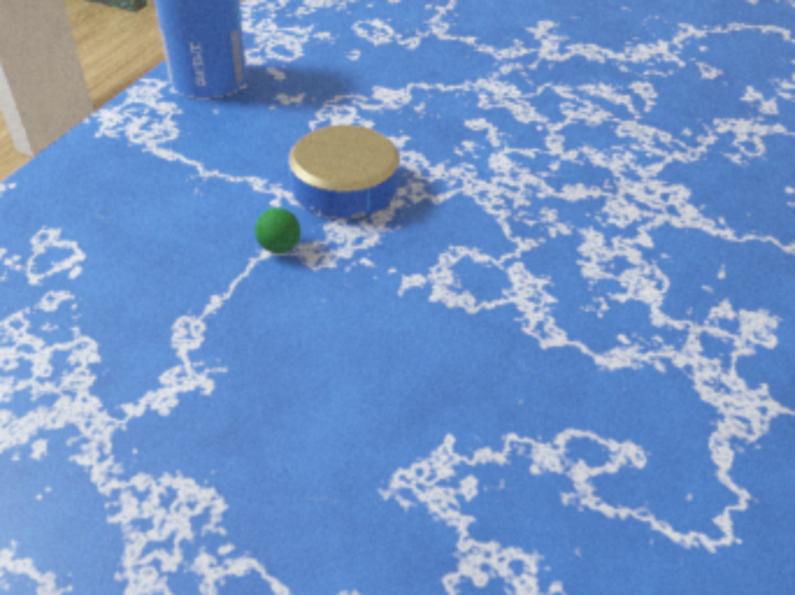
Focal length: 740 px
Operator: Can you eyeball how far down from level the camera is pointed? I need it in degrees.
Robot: ~45 degrees
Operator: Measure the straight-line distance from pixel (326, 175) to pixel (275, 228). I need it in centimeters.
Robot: ~6.3 cm
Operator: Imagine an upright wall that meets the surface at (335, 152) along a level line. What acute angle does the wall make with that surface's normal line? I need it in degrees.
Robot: ~0 degrees
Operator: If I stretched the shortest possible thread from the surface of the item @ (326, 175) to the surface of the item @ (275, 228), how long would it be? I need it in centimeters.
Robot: ~2.6 cm
